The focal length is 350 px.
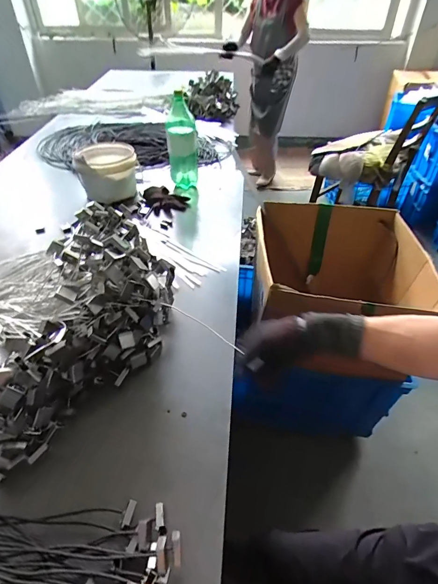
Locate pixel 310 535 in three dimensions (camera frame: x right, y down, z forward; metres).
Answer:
(0.173, 0.463, 0.668)

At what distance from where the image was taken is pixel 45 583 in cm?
45.2

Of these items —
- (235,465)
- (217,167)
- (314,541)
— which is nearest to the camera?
(314,541)

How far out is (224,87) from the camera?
7.927 ft

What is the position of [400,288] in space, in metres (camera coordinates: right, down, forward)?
(0.717, -0.016, 1.386)

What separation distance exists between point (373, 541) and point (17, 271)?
2.841ft

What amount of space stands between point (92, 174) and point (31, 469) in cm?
96.8

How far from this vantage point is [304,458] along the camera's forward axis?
1.34 meters

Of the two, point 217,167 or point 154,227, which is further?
point 217,167

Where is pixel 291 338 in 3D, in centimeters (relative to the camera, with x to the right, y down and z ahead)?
(11.7, 7.4, 56.3)

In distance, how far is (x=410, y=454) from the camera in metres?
1.39

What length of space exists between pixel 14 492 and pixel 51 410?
0.13 metres

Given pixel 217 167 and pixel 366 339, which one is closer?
pixel 366 339

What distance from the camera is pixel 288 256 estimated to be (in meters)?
1.45

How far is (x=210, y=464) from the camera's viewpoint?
607 mm

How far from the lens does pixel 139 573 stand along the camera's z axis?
1.499 ft

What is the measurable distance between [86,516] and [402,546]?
488 mm

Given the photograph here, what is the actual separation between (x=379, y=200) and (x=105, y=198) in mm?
1648

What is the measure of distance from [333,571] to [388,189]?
1.95 meters

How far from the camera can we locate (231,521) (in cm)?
121.4

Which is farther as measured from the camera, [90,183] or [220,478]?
[90,183]

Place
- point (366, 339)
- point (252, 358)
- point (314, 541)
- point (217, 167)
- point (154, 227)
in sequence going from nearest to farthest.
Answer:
point (366, 339) → point (252, 358) → point (314, 541) → point (154, 227) → point (217, 167)

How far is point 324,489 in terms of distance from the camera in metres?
1.32
